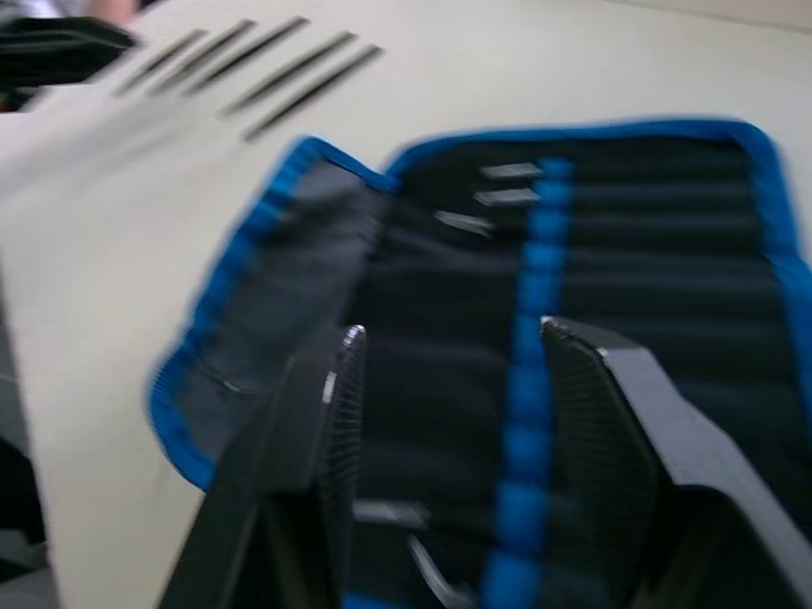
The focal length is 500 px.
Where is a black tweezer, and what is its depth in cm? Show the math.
Pixel: (371, 51)
Opposite edges: (245, 140), (377, 47)
Size in pixels = sqrt((377 - 245)^2 + (140 - 47)^2) = 161 px
Real size ≈ 10.8 cm
Depth = focal length * real size / size in pixels = 500 * 10.8 / 161 = 33.5 cm
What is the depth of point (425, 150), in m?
0.23
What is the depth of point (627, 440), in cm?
6.4
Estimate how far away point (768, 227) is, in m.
0.16
